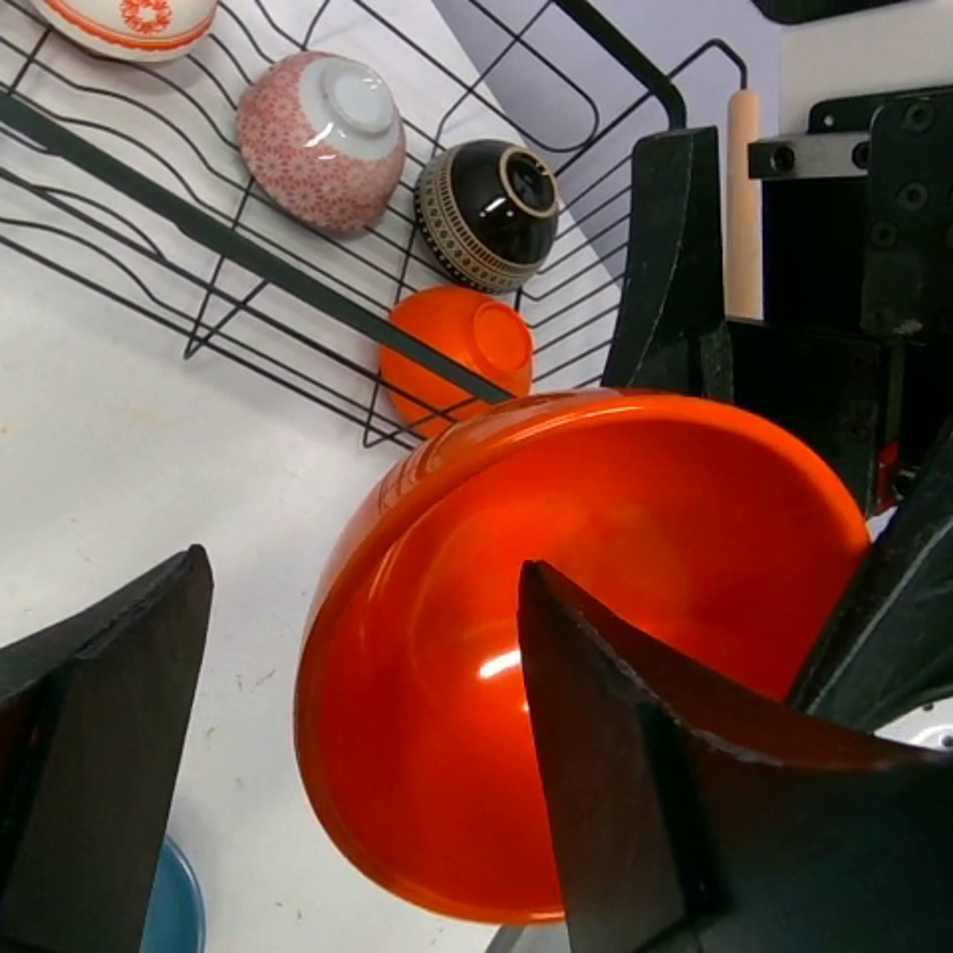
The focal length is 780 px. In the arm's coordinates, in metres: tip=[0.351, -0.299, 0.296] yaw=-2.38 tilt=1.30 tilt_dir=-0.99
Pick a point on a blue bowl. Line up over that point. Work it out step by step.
Blue bowl: pixel (173, 914)
Spot straight below the gripper: (66, 691)
Gap right in the picture ≈ 0.056 m
Gap up in the picture ≈ -0.096 m
Picture right, in the arm's axes = (cos(yaw), sin(yaw)) = (cos(-2.38), sin(-2.38)) = (-0.724, -0.690)
Picture up, in the arm's axes = (-sin(yaw), cos(yaw)) = (0.690, -0.724)
Move = gap right * picture right + gap up * picture up = 0.056 * (-0.724, -0.690) + (-0.096) * (0.690, -0.724) = (-0.107, 0.031) m
New position = tip + move = (0.351, -0.299) + (-0.107, 0.031) = (0.244, -0.268) m
Length of the move = sqrt((-0.107)^2 + 0.031^2) = 0.111 m
Lined up before the move (within 0.02 m)? 0.111 >= 0.02, so no
